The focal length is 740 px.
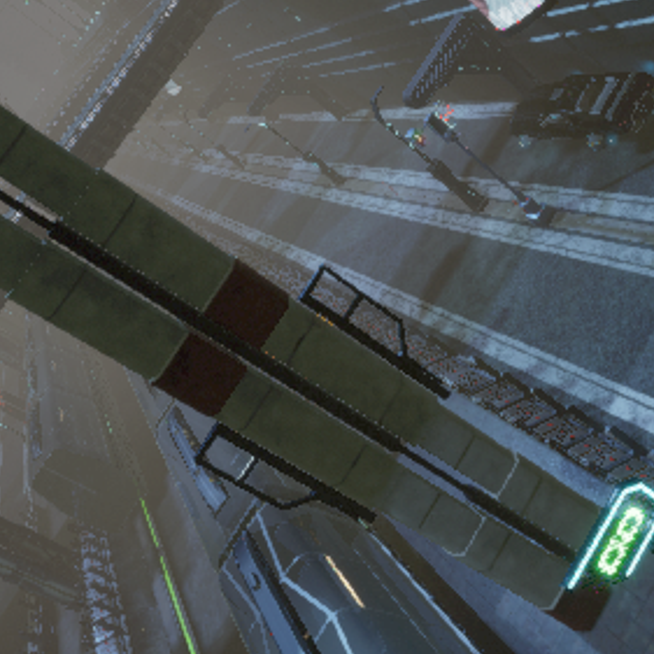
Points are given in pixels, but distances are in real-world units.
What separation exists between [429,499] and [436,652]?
10.7ft

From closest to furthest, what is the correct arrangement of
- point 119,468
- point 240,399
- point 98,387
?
point 240,399
point 119,468
point 98,387

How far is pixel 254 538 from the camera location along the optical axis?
1848 cm

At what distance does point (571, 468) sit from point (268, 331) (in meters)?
9.54

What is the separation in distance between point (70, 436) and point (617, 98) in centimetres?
2856

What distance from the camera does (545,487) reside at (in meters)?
14.6

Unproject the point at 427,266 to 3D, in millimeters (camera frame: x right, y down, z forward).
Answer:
(3563, -2340, 26859)

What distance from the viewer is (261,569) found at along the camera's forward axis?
52.5 feet

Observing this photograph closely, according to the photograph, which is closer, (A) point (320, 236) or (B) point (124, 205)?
(B) point (124, 205)

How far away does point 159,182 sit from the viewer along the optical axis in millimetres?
72864

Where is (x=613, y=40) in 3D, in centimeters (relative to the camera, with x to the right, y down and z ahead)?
(810, -814, 2017)

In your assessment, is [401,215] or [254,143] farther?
[254,143]

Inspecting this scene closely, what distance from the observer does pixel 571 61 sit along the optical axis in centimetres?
2293

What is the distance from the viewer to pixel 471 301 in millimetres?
23870

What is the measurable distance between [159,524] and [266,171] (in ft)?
74.1

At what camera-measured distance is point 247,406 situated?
38.9 feet

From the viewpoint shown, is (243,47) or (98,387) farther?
(98,387)

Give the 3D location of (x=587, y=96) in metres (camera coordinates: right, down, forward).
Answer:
(8.08, -7.22, 22.43)

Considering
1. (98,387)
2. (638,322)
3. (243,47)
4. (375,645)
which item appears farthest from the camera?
(98,387)

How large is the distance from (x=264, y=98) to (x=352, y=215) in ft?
33.4

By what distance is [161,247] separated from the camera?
1070 centimetres

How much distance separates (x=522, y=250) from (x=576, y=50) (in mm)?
6341

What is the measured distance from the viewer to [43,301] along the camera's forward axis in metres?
10.3
